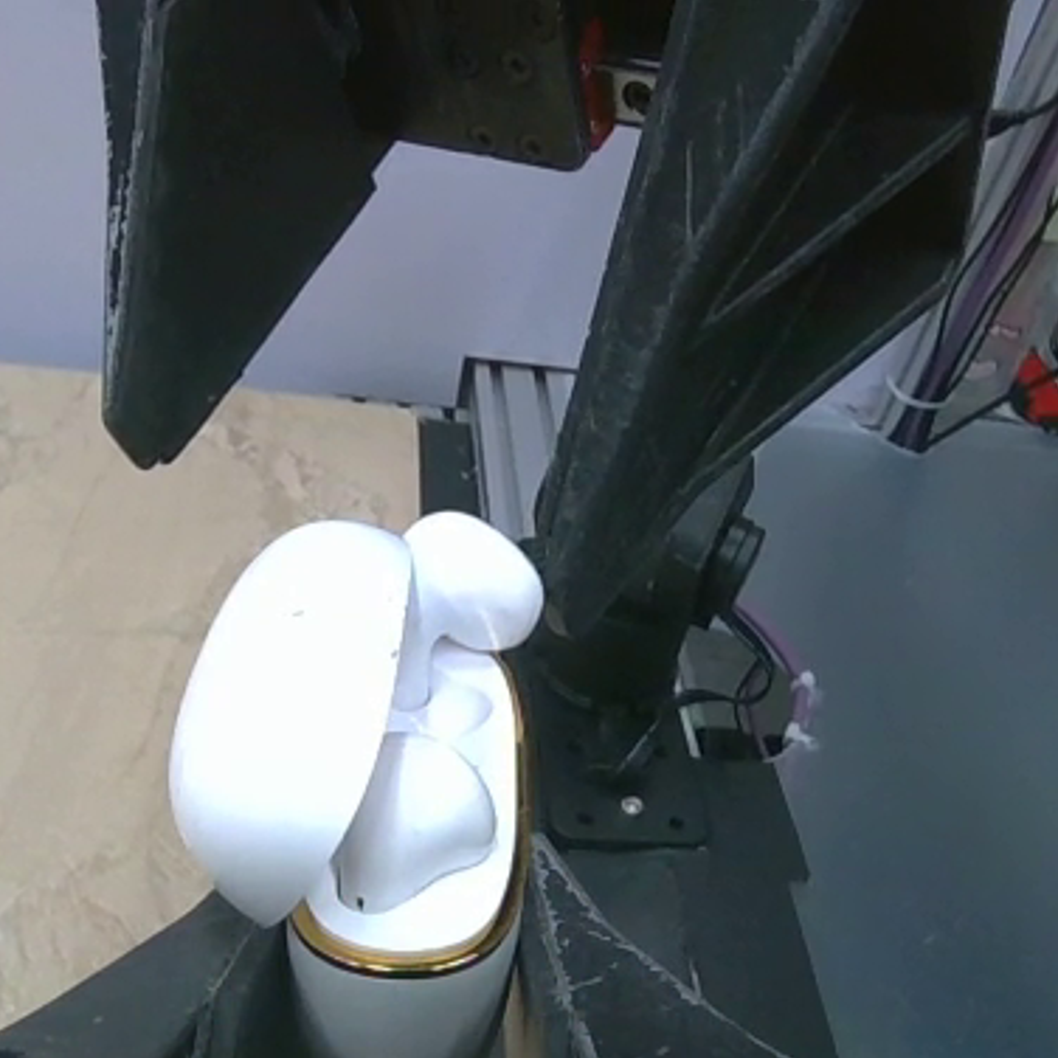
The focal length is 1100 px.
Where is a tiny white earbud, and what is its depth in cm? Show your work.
Pixel: (420, 831)
Edge pixels: (390, 908), (455, 752)
Span in the image = sqrt((455 - 390)^2 + (908 - 752)^2) = 169 px
Actual span: about 1.5 cm
Distance = focal length * actual span / span in the image = 1100 * 1.5 / 169 = 9.8 cm
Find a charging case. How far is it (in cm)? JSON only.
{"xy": [282, 727], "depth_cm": 9.2}
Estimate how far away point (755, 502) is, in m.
0.665
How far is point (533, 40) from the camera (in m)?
0.161
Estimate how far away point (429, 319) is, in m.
0.713
